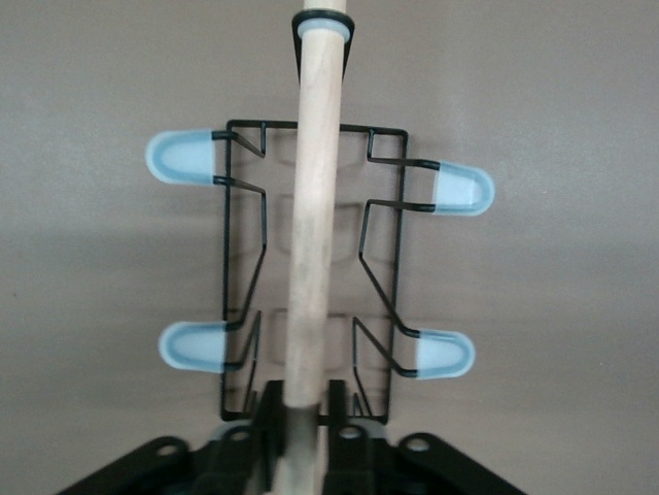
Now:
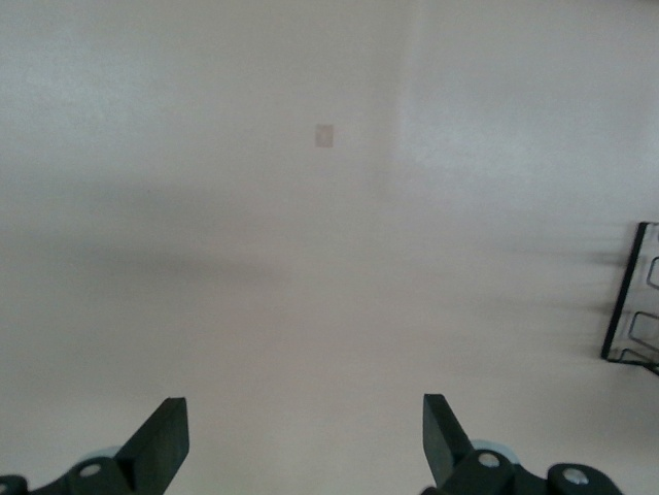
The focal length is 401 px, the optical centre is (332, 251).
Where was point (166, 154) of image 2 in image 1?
[39, 225]
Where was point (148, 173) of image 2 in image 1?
[11, 263]
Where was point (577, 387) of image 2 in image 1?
out of view
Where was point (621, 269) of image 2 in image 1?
out of view
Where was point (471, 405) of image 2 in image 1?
out of view
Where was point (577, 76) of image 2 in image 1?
out of view
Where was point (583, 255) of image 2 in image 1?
out of view
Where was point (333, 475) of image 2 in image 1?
out of view
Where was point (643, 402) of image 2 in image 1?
out of view
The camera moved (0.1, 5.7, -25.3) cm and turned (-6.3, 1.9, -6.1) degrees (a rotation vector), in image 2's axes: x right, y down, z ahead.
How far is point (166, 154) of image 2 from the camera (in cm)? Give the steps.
In image 1: (39, 225)
Lens distortion: small
Corrected for the turn = (39, 225) rotated by (6.3, -1.9, 6.1) degrees = (20, 146)
Parallax in x = 20 − 166 = -146 px
Pixels from centre = 20 − 332 = -312 px
Depth = (focal length × move right − pixels from centre × move ahead) / parallax = (401 × 0.1 − (-312) × (-25.3)) / (-146) = (40.1 − 7893.6) / (-146) = -7853.5 / (-146) = 53.8 cm
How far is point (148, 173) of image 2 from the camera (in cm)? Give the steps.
In image 1: (11, 263)
Lens distortion: small
Corrected for the turn = (11, 263) rotated by (6.3, -1.9, 6.1) degrees = (-11, 182)
Parallax in x = -11 − 148 = -159 px
Pixels from centre = -11 − 332 = -343 px
Depth = (focal length × move right − pixels from centre × move ahead) / parallax = (401 × 0.1 − (-343) × (-25.3)) / (-159) = (40.1 − 8677.9) / (-159) = -8637.8 / (-159) = 54.3 cm
